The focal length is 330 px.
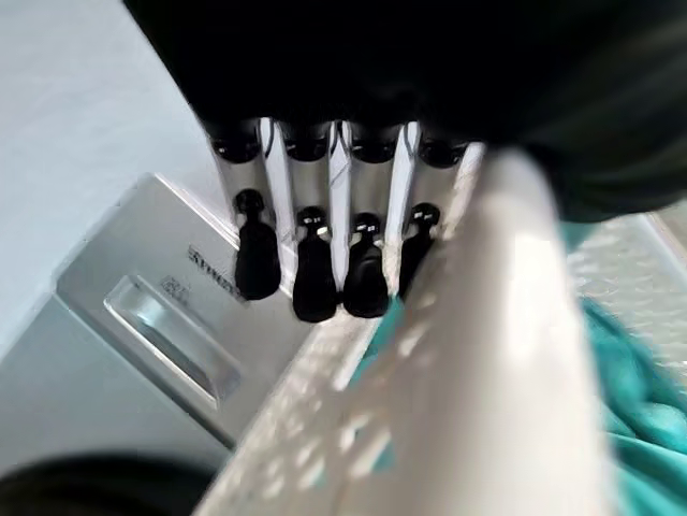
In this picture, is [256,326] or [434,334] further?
[256,326]

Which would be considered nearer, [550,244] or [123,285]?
[550,244]

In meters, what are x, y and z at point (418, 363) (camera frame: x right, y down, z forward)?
(0.015, 0.019, 0.074)

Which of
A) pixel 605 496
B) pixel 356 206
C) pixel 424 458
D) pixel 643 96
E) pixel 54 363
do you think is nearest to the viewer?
pixel 643 96

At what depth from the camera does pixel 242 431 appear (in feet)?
0.834

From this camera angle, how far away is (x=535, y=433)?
60 mm

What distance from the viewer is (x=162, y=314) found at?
0.255 metres

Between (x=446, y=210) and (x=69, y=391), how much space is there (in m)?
0.296

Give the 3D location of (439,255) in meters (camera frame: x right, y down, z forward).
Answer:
(0.031, -0.008, 0.119)

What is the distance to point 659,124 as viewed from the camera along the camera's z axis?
0.044 meters

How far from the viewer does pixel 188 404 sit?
253 millimetres

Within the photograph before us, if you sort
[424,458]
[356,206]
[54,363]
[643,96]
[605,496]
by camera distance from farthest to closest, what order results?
[54,363] > [605,496] > [356,206] > [424,458] > [643,96]

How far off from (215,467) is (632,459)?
261mm

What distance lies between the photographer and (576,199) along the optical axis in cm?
6.1

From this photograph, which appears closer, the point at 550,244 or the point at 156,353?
the point at 550,244

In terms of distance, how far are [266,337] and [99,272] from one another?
0.443 ft

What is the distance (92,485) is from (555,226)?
326 mm

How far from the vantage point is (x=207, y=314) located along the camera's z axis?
257 mm

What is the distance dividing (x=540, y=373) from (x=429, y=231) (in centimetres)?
7.3

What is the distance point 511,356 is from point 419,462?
2.7cm

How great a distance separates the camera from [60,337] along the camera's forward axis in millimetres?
251

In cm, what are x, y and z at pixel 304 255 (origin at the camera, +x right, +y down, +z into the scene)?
(-1.4, -0.7, 10.2)

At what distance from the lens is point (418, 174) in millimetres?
121
